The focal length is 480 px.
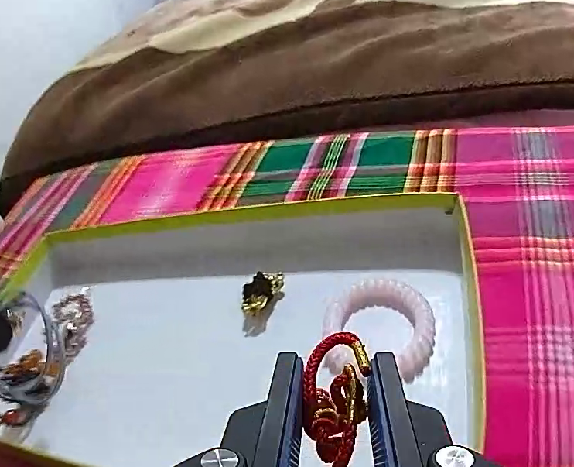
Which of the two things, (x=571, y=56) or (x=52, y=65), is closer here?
(x=571, y=56)

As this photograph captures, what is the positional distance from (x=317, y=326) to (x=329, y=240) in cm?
5.0

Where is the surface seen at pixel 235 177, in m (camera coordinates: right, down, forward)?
(-0.039, -0.041, 0.353)

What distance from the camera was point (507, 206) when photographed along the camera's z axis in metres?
0.252

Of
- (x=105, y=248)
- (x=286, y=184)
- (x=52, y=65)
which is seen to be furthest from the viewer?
(x=52, y=65)

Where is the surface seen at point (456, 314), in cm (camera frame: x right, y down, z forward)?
(7.8, 3.7, 20.7)

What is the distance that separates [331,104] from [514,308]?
47.5cm

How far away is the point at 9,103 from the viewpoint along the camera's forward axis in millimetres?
1449

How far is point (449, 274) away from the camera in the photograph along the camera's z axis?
225 mm

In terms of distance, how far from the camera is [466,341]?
19.2cm

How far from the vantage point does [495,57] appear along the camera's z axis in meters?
0.569

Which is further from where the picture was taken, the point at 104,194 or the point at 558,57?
the point at 558,57

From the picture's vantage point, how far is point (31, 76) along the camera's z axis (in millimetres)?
1528

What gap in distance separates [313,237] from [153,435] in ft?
0.430

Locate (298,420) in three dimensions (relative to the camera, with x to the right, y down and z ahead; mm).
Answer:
(2, 40, 98)

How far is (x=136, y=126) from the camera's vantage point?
2.365ft

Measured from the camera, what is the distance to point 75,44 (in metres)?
1.718

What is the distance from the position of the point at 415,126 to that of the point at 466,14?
0.276 metres

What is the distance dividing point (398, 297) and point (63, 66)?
187.5 centimetres

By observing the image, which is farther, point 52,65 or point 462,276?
point 52,65

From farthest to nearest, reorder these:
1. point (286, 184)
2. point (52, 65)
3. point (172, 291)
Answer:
point (52, 65)
point (286, 184)
point (172, 291)

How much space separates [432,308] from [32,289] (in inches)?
10.26

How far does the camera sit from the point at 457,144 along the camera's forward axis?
31.0 centimetres
